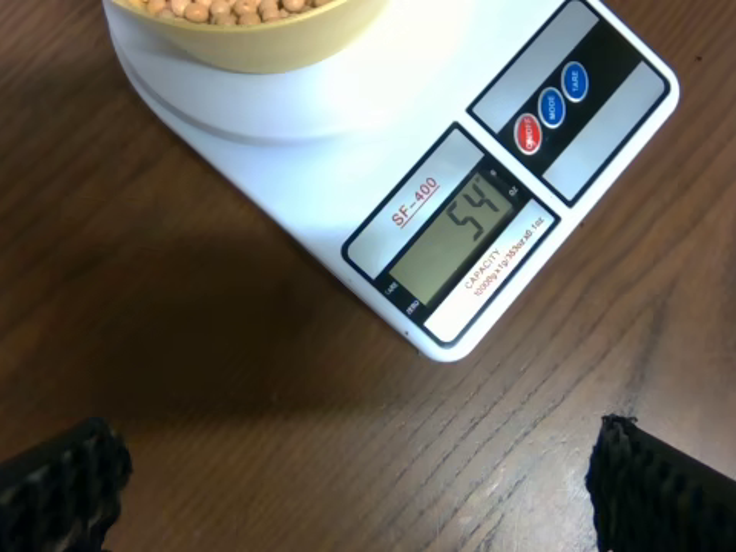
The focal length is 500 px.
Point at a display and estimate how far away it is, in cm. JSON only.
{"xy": [476, 212], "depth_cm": 18.7}
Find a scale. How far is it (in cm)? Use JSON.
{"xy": [428, 152], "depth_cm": 18.7}
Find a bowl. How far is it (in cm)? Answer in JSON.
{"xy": [278, 46], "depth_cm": 14.8}
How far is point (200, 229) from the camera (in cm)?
20.5
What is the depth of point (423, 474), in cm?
19.0
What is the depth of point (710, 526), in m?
0.068
